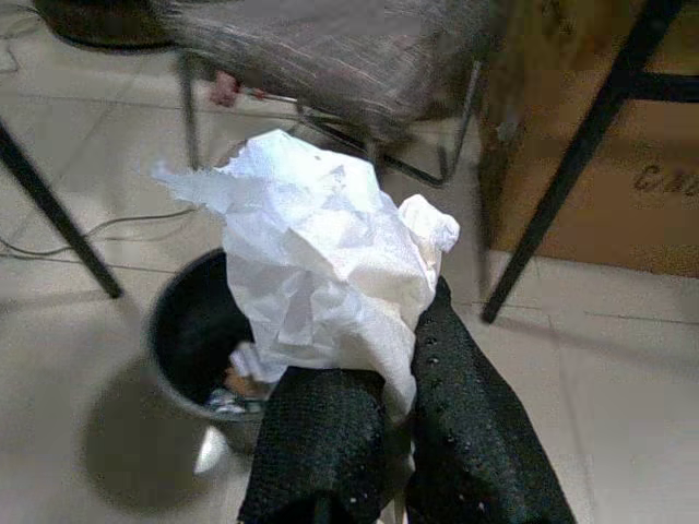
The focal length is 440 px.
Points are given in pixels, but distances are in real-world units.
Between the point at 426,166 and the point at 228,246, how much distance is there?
3.543 feet

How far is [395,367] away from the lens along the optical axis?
0.207 feet

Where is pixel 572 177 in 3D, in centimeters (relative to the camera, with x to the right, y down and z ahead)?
(29.1, -10.5, 58.4)

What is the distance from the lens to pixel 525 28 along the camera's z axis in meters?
0.847

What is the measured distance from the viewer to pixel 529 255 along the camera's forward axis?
70.8 centimetres

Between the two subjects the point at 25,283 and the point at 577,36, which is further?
the point at 25,283

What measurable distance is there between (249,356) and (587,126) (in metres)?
0.575

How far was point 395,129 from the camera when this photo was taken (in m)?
0.602

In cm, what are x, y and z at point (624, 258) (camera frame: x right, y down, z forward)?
(57.3, 0.2, 93.2)

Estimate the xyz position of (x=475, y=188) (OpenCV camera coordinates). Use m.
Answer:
(0.298, -0.164, 1.063)

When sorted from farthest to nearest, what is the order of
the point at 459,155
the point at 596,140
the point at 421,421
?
the point at 459,155, the point at 596,140, the point at 421,421

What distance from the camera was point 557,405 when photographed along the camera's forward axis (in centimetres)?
77.3

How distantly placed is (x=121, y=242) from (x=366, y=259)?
98.0cm

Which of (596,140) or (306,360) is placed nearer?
(306,360)

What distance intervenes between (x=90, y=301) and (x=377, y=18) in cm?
71.7

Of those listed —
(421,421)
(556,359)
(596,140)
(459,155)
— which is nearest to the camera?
(421,421)

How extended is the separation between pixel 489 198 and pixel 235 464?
0.709 m

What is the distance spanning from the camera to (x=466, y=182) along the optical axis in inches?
42.23

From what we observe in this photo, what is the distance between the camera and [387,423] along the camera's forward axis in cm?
6.3

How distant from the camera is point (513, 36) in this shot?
91.6 cm

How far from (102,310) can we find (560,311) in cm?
88.1

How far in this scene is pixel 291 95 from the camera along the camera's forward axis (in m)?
0.631

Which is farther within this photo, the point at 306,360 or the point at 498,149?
the point at 498,149
